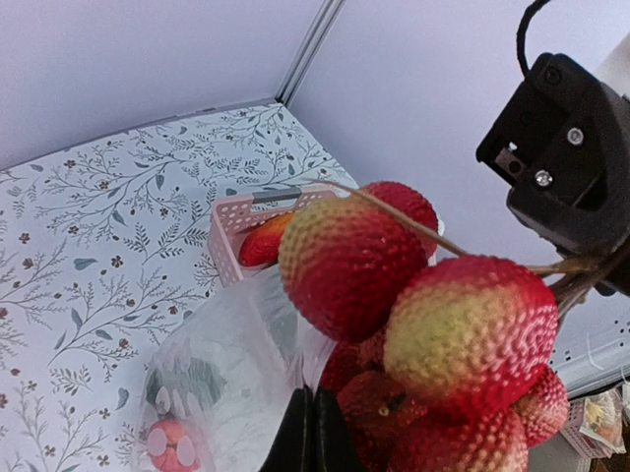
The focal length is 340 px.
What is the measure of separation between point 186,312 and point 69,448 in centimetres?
22.8

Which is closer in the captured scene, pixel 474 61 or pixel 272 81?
pixel 474 61

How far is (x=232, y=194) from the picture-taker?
543 mm

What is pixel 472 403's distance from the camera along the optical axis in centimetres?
5.6

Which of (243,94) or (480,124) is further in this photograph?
(243,94)

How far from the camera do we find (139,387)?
32.0 cm

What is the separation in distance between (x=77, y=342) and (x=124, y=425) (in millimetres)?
110

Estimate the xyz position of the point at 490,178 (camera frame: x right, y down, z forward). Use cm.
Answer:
(33.7, -10.1, 56.7)

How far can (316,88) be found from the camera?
742 millimetres

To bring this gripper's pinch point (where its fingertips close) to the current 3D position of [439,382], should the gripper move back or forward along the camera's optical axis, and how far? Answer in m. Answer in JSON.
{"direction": "back", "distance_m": 0.037}

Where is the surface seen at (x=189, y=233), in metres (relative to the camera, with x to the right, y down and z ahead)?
(-0.177, 0.002, 0.464)

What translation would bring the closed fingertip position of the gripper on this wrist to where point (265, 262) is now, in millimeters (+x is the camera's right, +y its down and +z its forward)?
(-67, -9, 381)

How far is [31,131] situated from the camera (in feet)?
1.228

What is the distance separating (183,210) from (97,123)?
0.228 metres

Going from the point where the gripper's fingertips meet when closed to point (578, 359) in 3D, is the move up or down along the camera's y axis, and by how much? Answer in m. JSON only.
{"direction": "down", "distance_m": 0.127}

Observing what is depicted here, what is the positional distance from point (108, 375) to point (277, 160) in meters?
0.473

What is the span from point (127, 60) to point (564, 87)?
1.784 feet

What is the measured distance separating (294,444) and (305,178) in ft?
1.961

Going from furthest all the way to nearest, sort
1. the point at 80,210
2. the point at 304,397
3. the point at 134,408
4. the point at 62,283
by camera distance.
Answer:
the point at 80,210 > the point at 62,283 > the point at 134,408 > the point at 304,397

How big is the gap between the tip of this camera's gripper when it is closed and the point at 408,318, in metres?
0.049

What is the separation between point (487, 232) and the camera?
0.609m

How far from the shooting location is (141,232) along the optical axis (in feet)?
1.408

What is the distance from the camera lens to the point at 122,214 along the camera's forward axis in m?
0.429

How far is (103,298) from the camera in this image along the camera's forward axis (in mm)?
356

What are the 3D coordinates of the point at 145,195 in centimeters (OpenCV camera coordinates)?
(-25.2, -5.6, 46.4)

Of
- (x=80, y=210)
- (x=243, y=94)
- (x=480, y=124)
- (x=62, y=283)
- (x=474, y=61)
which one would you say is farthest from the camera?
(x=243, y=94)

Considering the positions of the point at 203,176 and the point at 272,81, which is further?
the point at 272,81
